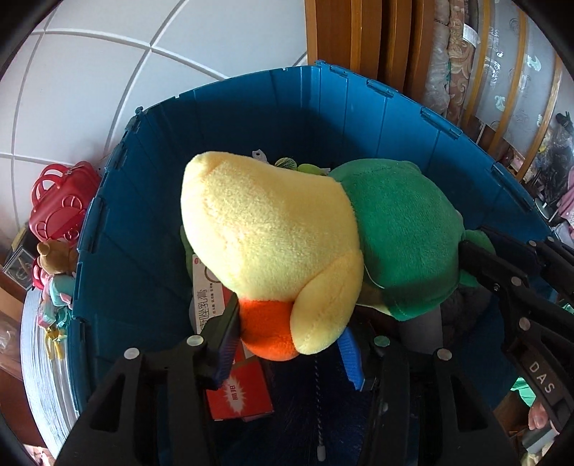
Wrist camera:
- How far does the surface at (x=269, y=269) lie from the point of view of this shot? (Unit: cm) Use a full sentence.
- The surface at (x=269, y=269) appears at a camera distance of 8.5 cm.
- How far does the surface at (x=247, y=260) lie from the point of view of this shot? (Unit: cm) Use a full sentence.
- The surface at (x=247, y=260) appears at a camera distance of 8.4 cm.
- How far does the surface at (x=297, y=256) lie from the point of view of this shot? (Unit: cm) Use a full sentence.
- The surface at (x=297, y=256) appears at a camera distance of 8.4 cm.
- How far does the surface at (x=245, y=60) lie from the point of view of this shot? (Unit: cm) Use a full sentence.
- The surface at (x=245, y=60) appears at a camera distance of 46.6 cm.
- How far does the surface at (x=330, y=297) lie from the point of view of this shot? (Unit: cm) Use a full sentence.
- The surface at (x=330, y=297) appears at a camera distance of 8.4 cm.
